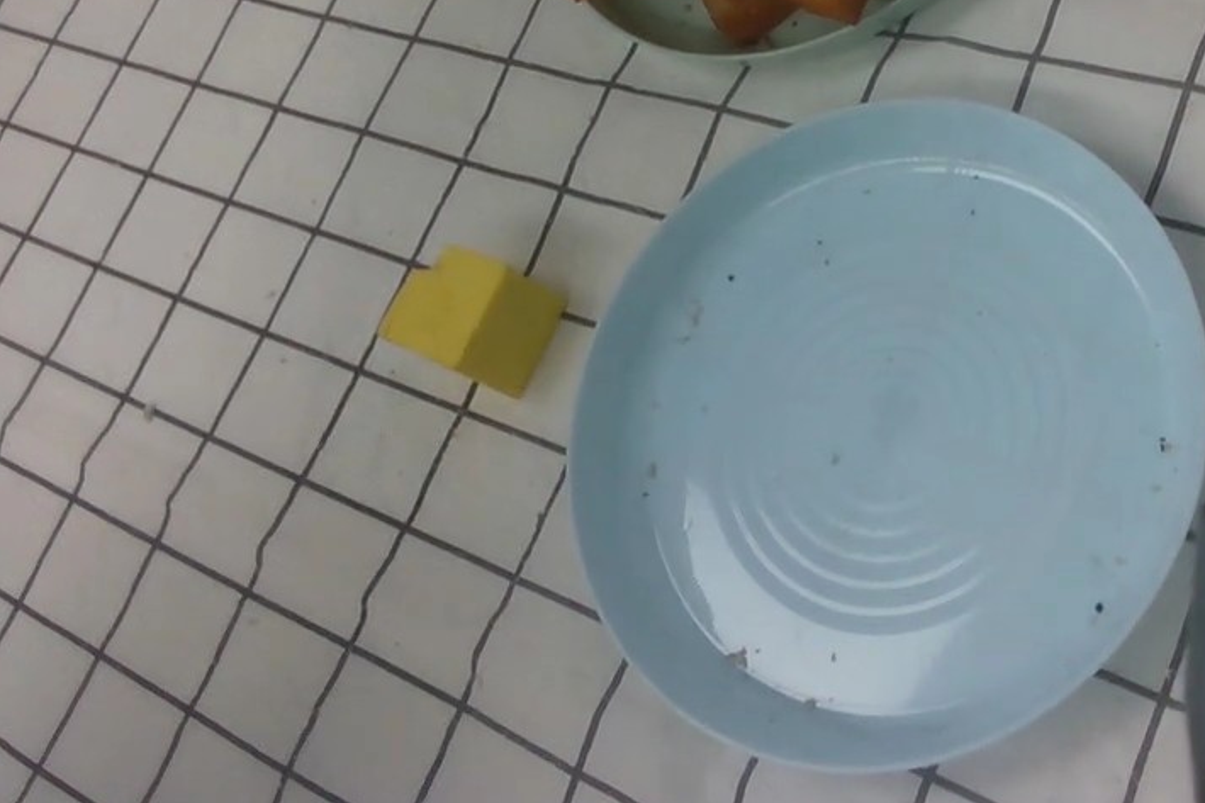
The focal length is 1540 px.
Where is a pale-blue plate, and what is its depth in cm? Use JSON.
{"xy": [888, 457], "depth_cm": 42.9}
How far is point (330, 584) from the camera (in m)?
0.49
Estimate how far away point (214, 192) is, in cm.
58.8
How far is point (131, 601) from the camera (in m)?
0.52
